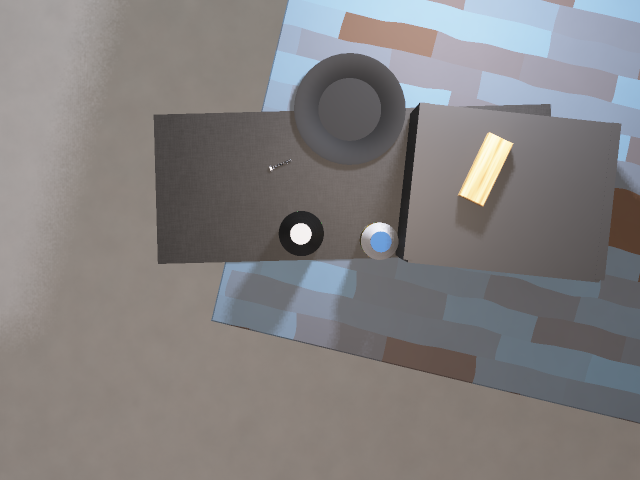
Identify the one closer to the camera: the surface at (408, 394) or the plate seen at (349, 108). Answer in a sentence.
Of the surface at (408, 394) and the plate seen at (349, 108), nearest the camera position is the plate seen at (349, 108).

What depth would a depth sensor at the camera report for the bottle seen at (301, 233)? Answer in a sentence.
The bottle seen at (301, 233) lies at roughly 2.26 m from the camera.

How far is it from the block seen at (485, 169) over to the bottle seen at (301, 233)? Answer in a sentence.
The distance from the block seen at (485, 169) to the bottle seen at (301, 233) is 0.28 m.

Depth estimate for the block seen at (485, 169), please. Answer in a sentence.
The distance between the camera and the block seen at (485, 169) comes out to 2.16 m.

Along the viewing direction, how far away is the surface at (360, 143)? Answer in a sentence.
Along the camera's viewing axis, the surface at (360, 143) is 2.42 m out.

